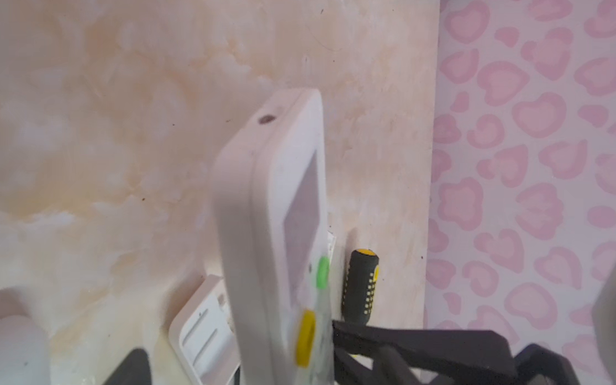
Depth order question: does point column 158, row 314 come after point column 476, row 31 going away from the camera?
Answer:
No.
Is point column 377, row 89 or is point column 42, row 96 the farther one from the camera?
Answer:
Point column 377, row 89.
Does point column 495, row 209 sit beyond the 100 cm mark from the camera?
Answer:
No.
Checking: how far is point column 549, row 329 from my camera right now? (Unit: cm)
Answer:
69.5 cm.
What's the depth to point column 483, row 236? (Unit: cm)
Answer:
72.7 cm.
how far apart point column 483, row 236 and point column 549, row 329
(Unit: cm)
Answer:
16.4 cm.
